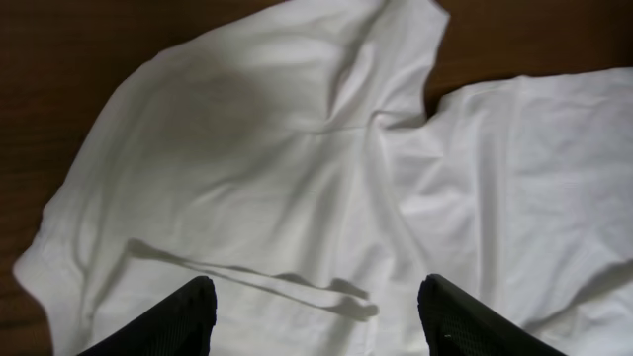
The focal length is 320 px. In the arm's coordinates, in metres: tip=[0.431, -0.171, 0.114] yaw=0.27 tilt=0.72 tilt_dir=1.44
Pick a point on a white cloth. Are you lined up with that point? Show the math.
White cloth: pixel (267, 177)
Going straight down, the gripper lands at: (256, 264)
Gap right in the image ≈ 0.005 m
Gap up in the image ≈ 0.057 m
Image right, in the arm's axes = (cos(yaw), sin(yaw)) = (cos(0.27), sin(0.27)) = (0.964, 0.267)
Image up, in the arm's axes = (-sin(yaw), cos(yaw)) = (-0.267, 0.964)
Move = gap right × image right + gap up × image up = 0.005 × (0.964, 0.267) + 0.057 × (-0.267, 0.964) = (-0.010, 0.056) m
Target = tip + move = (0.431, -0.171) + (-0.010, 0.056) = (0.421, -0.115) m
Distance to move = √((-0.010)² + 0.056²) = 0.057 m
Lined up (within 0.02 m)? 0.057 ≥ 0.02, so no
